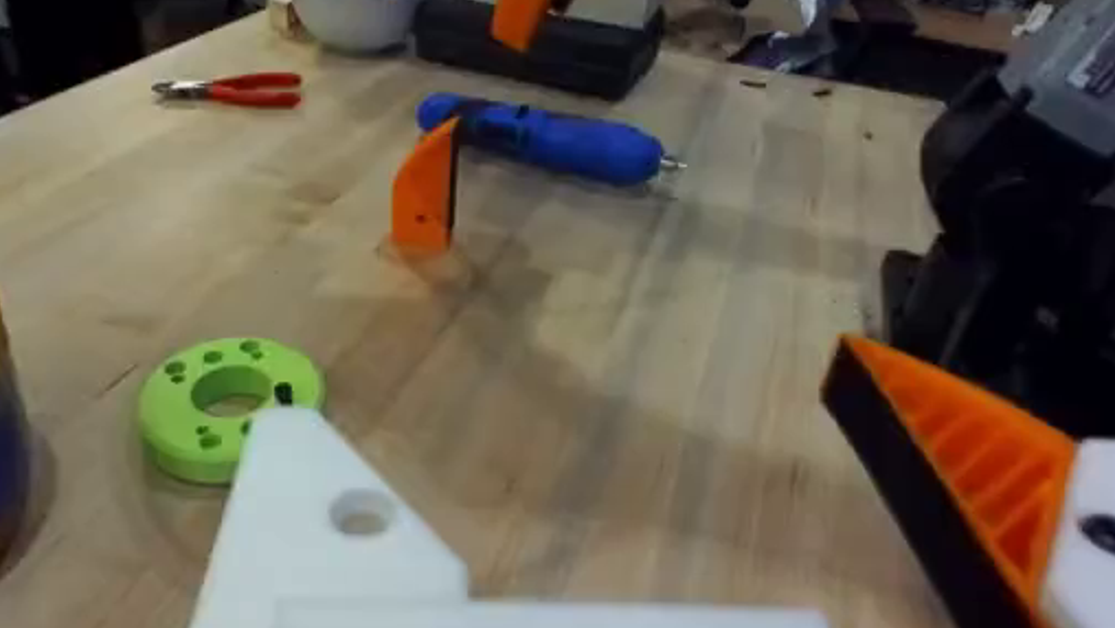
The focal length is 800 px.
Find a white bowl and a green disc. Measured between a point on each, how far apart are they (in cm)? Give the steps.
White bowl: pixel (358, 23), depth ≈ 81.8 cm
Green disc: pixel (227, 367), depth ≈ 40.0 cm
Difference in the image plane ≈ 32.8 cm
Depth difference = 81.8 − 40.0 = 41.8 cm
Straight-line distance = √(difference in the image plane² + depth difference²) = √(32.8² + 41.8²) = 53.1 cm
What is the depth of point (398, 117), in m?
0.726
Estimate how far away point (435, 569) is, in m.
0.124
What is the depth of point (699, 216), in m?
0.602
